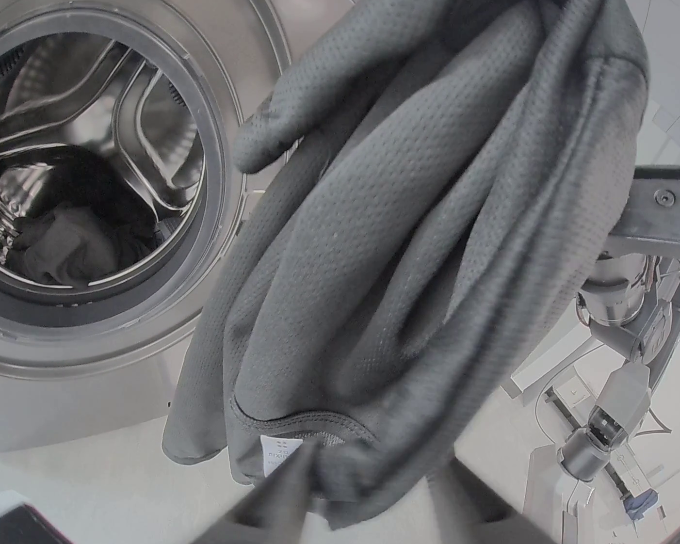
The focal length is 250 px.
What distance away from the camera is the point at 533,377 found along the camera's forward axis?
1.277m

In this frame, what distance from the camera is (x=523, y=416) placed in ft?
4.041

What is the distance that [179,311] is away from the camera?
11.85 inches

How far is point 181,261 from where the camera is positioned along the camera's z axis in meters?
0.265

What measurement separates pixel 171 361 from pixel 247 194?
0.921 ft

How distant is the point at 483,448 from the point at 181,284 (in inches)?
48.23

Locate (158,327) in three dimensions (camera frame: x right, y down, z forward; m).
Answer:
(-0.243, 0.066, 0.293)

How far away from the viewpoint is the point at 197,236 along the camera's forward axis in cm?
25.2

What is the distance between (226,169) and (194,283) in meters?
0.147

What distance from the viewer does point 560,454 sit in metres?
0.270

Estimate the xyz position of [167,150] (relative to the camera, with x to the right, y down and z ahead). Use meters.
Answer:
(-0.320, -0.232, 0.403)

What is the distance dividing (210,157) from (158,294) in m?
0.168

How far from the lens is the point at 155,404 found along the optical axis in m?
0.373

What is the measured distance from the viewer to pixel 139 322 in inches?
10.44

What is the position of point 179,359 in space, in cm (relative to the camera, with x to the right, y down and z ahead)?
(-25.4, 12.9, 34.5)

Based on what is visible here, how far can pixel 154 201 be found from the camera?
0.448m
